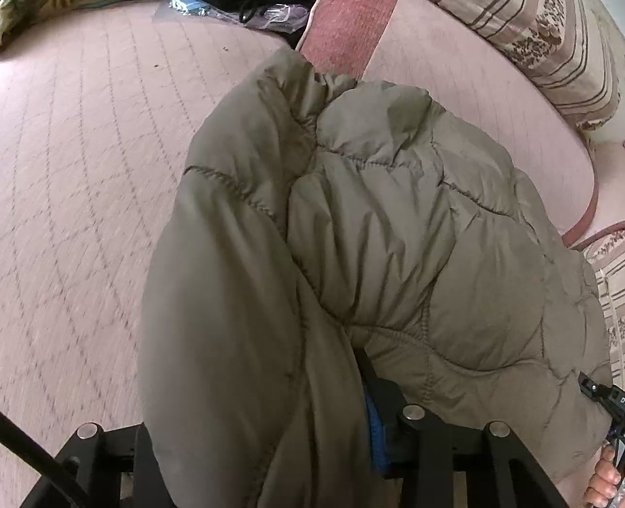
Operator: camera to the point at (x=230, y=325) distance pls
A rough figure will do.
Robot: The camera is 7 cm from the point at (x=230, y=325).
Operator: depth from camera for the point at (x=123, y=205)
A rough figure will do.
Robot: I'd say 18 cm.
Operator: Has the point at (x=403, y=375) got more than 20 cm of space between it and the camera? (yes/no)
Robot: No.
